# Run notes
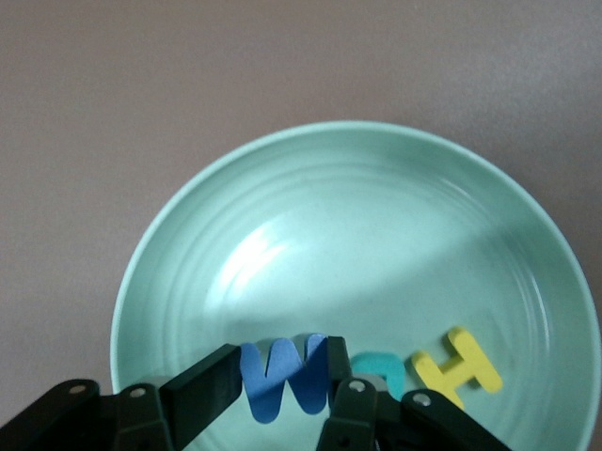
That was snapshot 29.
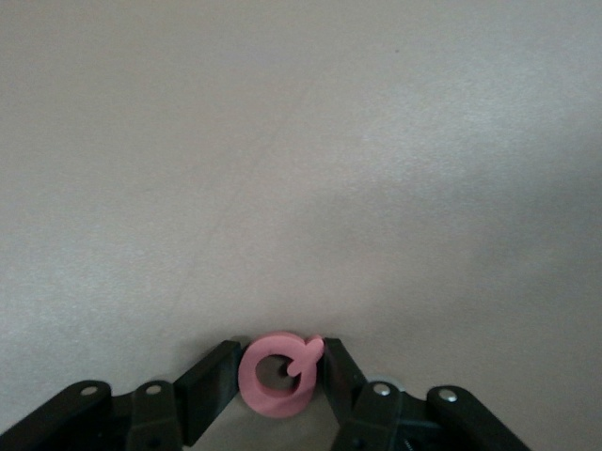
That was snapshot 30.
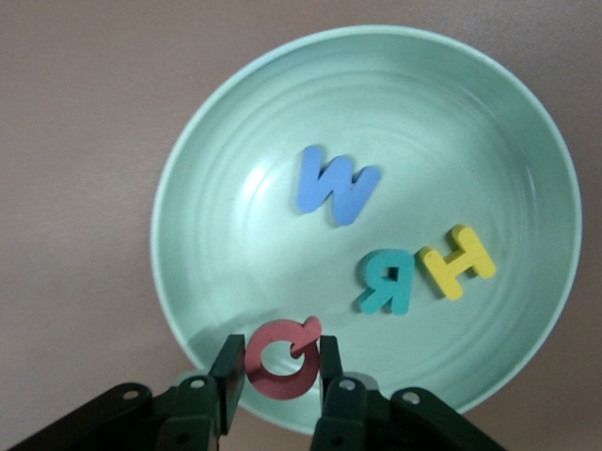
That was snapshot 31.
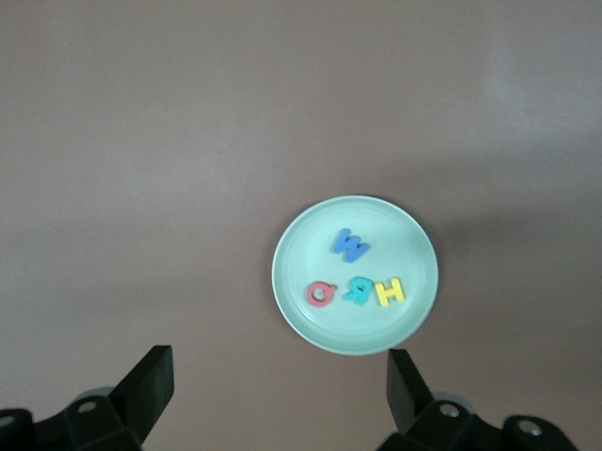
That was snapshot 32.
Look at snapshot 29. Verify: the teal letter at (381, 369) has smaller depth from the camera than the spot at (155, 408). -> no
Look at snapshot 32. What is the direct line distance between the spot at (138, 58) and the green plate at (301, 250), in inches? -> around 12.2 inches
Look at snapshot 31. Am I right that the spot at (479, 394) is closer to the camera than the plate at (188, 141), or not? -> no
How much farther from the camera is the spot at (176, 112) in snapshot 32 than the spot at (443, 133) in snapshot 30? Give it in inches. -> 11.5 inches
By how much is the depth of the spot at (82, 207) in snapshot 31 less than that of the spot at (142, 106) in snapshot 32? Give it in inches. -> 10.3 inches
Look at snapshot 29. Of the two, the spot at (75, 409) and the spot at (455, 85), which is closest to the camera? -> the spot at (75, 409)
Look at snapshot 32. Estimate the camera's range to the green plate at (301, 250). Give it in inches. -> around 18.2 inches
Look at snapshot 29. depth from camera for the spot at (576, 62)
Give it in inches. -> around 6.4 inches
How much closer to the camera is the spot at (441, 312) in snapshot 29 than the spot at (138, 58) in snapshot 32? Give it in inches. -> 10.8 inches
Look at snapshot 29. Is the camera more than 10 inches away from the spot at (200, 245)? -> no
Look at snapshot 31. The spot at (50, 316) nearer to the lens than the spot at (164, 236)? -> no
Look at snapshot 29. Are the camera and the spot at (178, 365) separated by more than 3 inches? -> yes
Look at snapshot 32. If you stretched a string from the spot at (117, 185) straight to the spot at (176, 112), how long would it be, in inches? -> around 4.9 inches
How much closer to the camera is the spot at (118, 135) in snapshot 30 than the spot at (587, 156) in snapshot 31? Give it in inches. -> 1.2 inches
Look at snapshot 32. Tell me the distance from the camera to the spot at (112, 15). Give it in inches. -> around 17.2 inches
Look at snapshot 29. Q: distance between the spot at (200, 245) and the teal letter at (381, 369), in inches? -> around 3.9 inches
